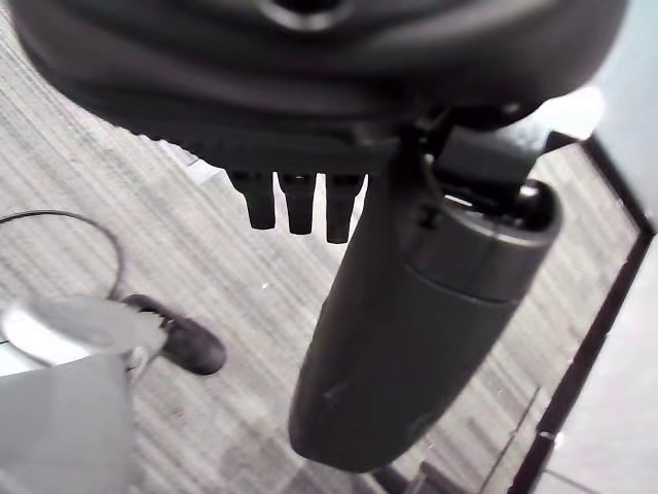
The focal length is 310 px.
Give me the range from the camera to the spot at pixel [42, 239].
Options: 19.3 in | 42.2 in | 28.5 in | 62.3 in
19.3 in
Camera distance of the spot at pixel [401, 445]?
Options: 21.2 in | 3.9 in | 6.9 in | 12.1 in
3.9 in
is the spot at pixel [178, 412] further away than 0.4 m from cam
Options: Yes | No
Yes
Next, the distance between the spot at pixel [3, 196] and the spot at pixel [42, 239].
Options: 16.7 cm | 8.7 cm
8.7 cm
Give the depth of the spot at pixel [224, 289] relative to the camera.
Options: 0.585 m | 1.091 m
0.585 m
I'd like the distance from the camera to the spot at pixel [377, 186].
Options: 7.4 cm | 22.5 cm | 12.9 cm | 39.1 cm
7.4 cm
